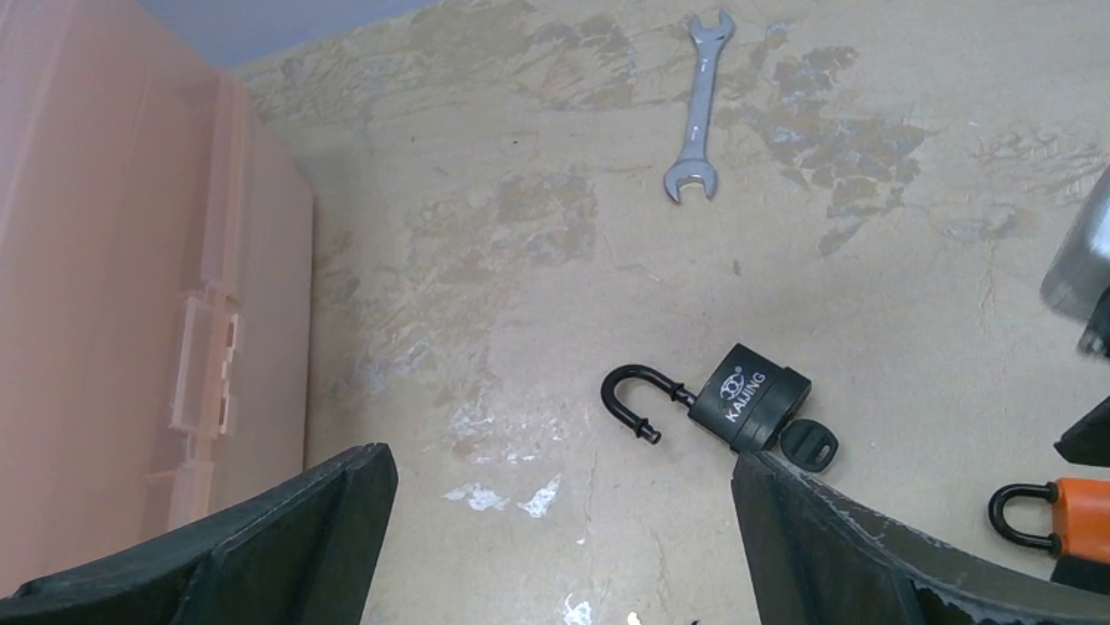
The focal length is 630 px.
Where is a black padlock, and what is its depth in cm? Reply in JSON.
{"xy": [753, 396], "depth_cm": 34.9}
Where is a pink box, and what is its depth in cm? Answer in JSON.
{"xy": [138, 199], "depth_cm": 31.0}
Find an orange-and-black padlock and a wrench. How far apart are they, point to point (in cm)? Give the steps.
Orange-and-black padlock: at (1094, 503), depth ≈ 30.3 cm
Wrench: at (693, 169), depth ≈ 43.7 cm
Difference across the image ≈ 26.6 cm
Depth difference = 43.7 − 30.3 = 13.4 cm
Distance = √(difference across the image² + depth difference²) = √(26.6² + 13.4²) = 29.8 cm
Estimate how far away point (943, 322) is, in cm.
37.1
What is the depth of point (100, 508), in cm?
26.0
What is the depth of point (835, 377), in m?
0.37
